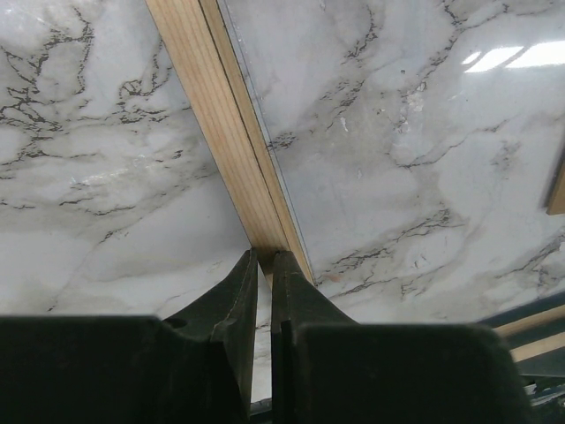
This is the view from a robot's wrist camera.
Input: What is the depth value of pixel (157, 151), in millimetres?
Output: approx. 141mm
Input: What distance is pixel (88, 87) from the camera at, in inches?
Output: approx. 4.9in
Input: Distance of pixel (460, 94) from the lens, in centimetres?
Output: approx. 15.0cm
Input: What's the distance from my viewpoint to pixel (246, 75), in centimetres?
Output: approx. 13.2cm
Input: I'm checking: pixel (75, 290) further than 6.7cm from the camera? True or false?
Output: true
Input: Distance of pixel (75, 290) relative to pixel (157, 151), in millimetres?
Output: approx. 83mm
